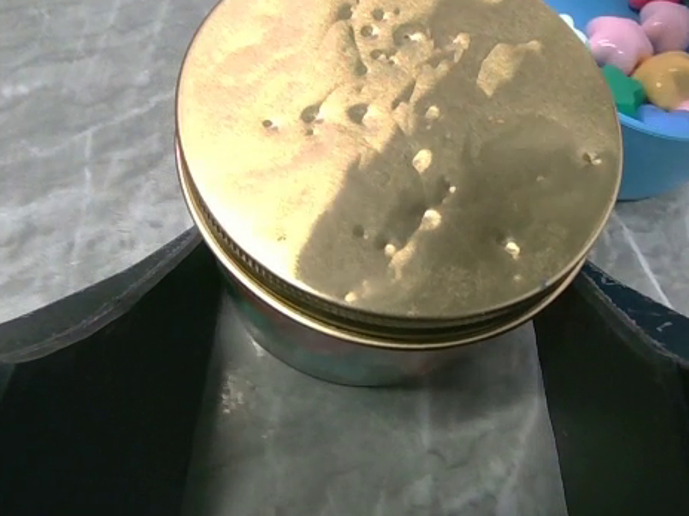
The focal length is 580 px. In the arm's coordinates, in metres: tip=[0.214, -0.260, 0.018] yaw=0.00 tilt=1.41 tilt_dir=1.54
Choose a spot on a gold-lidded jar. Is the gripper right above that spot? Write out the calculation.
Gold-lidded jar: at (394, 134)
Going straight down, the gripper lands at: (381, 244)
Error right in the picture ≈ -0.006 m (measured in the arm's xy plane; from this camera angle, the point appears right of the landing spot)
Error up in the picture ≈ -0.003 m
Picture right, in the arm's axes = (cos(yaw), sin(yaw)) = (cos(0.00), sin(0.00)) = (1.000, 0.000)
Picture up, in the arm's axes = (-sin(yaw), cos(yaw)) = (0.000, 1.000)
Move = error right × picture right + error up × picture up = -0.006 × (1.000, 0.000) + (-0.003) × (0.000, 1.000) = (-0.006, -0.003) m
Target = tip + move = (0.214, -0.260) + (-0.006, -0.003) = (0.208, -0.263) m
Distance to move = √((-0.006)² + (-0.003)²) = 0.007 m
Lined up (within 0.02 m)? 0.007 < 0.02, so yes
